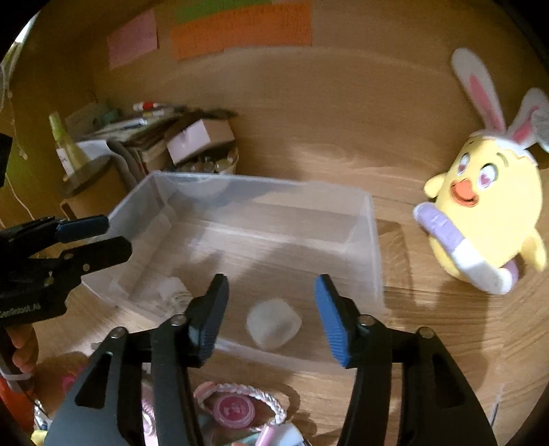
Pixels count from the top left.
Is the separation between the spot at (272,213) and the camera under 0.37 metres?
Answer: yes
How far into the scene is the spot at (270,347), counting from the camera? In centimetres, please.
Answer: About 16.5 centimetres.
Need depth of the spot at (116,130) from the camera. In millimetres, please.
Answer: Depth: 220 millimetres.
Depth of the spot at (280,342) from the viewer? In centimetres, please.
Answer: Somewhere near 16.7 centimetres.
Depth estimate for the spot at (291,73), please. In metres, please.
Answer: Somewhere near 0.217 metres.
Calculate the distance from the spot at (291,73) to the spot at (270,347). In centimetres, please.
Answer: I get 30.6 centimetres.
